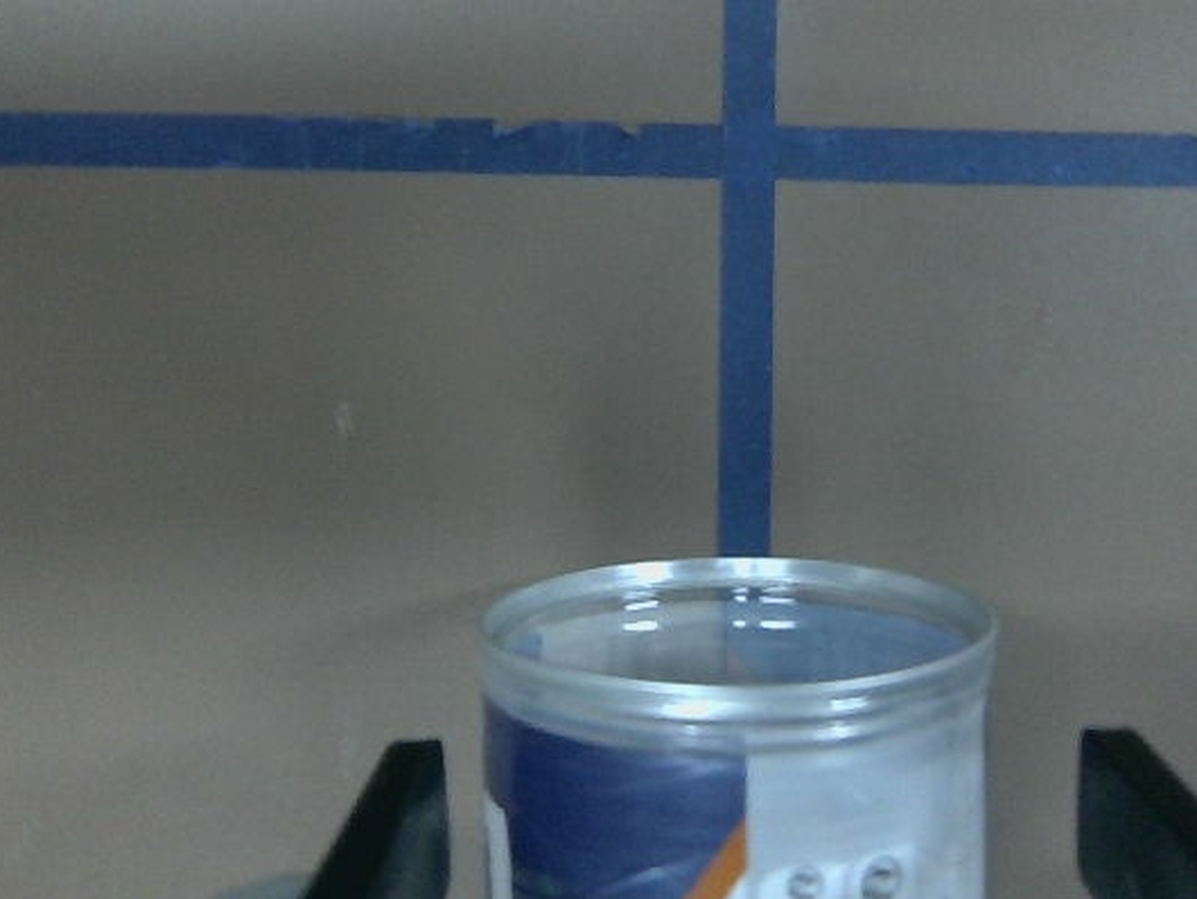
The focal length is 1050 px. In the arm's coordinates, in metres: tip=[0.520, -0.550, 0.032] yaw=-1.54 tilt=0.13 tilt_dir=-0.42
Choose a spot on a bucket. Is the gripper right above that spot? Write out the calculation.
Bucket: at (741, 744)
Going straight down, the gripper lands at: (755, 761)
Gap right in the image ≈ -0.006 m
Gap up in the image ≈ 0.015 m
Image right, in the arm's axes = (cos(yaw), sin(yaw)) = (cos(-1.54), sin(-1.54)) = (0.031, -1.000)
Image up, in the arm's axes = (-sin(yaw), cos(yaw)) = (1.000, 0.031)
Move = gap right × image right + gap up × image up = -0.006 × (0.031, -1.000) + 0.015 × (1.000, 0.031) = (0.015, 0.006) m
Target = tip + move = (0.520, -0.550) + (0.015, 0.006) = (0.535, -0.544) m
Length of the move = √(0.015² + 0.006²) = 0.016 m
Lined up (within 0.02 m)? 0.016 < 0.02, so yes
